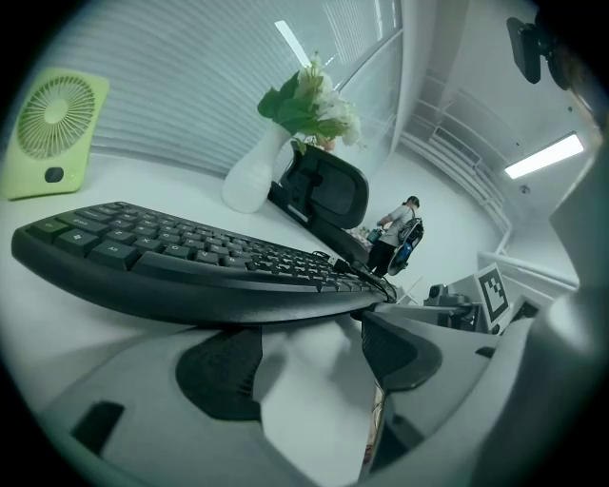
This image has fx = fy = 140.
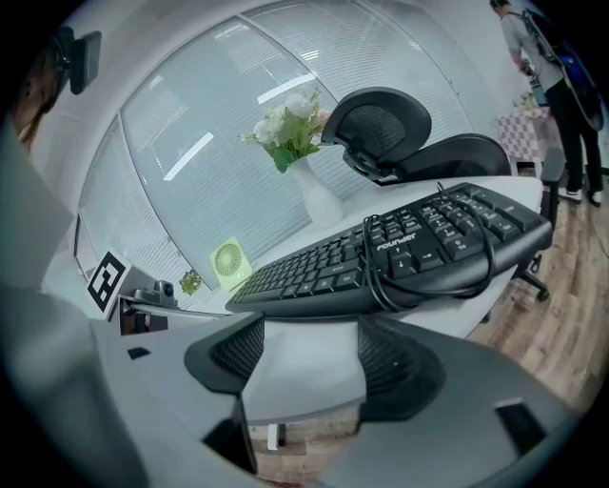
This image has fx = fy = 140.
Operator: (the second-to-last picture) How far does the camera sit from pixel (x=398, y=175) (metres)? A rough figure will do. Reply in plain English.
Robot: Approximately 1.89 meters.
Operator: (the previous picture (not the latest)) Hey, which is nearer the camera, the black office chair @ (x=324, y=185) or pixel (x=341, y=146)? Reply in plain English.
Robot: The black office chair @ (x=324, y=185), by the look of it.
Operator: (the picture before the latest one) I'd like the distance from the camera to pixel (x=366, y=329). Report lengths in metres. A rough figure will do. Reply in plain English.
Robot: About 0.08 meters from the camera.
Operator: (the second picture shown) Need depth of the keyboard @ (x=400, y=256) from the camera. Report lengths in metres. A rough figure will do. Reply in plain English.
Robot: 0.09 meters from the camera.
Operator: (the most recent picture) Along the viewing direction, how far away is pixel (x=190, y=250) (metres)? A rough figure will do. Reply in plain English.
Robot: It's about 0.58 meters away.
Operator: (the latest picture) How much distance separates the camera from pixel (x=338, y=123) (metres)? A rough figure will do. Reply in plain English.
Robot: Somewhere near 0.24 meters.
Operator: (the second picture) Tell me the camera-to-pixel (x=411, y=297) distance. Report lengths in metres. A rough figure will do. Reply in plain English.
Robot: Estimated at 0.07 meters.
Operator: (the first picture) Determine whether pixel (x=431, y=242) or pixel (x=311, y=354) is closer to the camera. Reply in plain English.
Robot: Pixel (x=311, y=354), I think.
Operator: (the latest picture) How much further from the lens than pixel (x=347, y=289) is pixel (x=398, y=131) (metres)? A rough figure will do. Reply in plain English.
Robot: Around 0.09 meters deeper.
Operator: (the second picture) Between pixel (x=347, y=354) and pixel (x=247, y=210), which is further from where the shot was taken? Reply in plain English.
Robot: Pixel (x=247, y=210) sits farther back.
